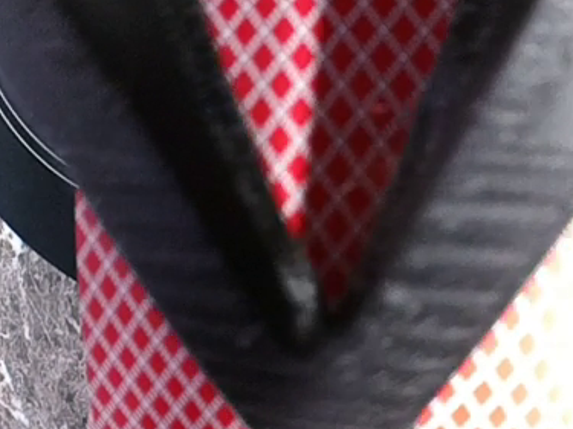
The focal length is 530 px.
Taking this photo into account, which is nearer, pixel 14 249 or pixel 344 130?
pixel 344 130

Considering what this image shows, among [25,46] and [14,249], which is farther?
[14,249]

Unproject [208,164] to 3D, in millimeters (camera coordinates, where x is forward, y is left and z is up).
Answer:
(37, 6, 4)

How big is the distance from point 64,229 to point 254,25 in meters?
0.228

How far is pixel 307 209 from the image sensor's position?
5.2 cm

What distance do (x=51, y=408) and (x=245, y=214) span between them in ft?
0.966

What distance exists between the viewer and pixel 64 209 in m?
0.249

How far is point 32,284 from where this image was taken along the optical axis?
0.265 metres

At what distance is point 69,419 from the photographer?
27.0 cm

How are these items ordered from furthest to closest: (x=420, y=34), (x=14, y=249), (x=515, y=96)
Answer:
(x=14, y=249)
(x=420, y=34)
(x=515, y=96)

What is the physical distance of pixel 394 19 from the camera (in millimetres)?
49

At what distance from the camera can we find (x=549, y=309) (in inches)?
1.75

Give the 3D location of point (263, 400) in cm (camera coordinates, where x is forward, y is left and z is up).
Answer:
(4.6, 0.2, -1.7)

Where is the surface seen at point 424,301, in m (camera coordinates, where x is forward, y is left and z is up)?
(0.036, -0.010, -0.006)

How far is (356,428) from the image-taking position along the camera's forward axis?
45 millimetres

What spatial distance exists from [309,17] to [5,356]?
30.8cm

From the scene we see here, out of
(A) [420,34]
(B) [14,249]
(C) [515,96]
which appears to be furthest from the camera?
(B) [14,249]

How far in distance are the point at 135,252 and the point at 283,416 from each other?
2.1cm

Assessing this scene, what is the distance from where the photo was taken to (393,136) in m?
0.050

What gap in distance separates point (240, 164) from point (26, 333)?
0.284 m

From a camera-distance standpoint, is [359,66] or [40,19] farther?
[359,66]

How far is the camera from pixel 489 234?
0.105 feet
